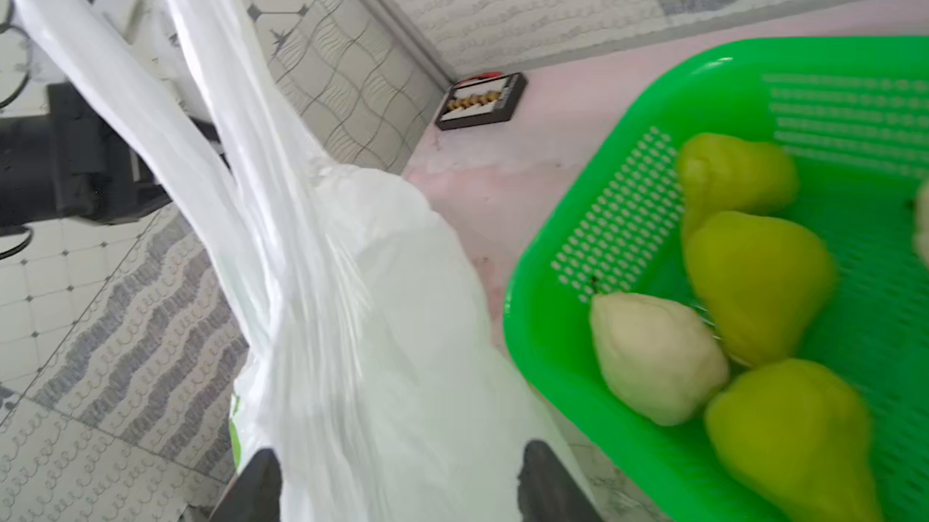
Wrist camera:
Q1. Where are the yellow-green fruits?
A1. They are in the green basket.

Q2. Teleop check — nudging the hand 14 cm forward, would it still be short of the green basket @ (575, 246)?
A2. yep

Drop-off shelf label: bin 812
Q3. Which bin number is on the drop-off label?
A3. Bin 812

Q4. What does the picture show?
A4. A white plastic bag hangs beside a green plastic basket holding pear-shaped fruits, with a pink surface and patterned tiles behind them.

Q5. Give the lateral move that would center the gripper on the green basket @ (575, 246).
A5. right 13.4 cm

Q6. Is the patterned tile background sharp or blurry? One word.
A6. Blurry

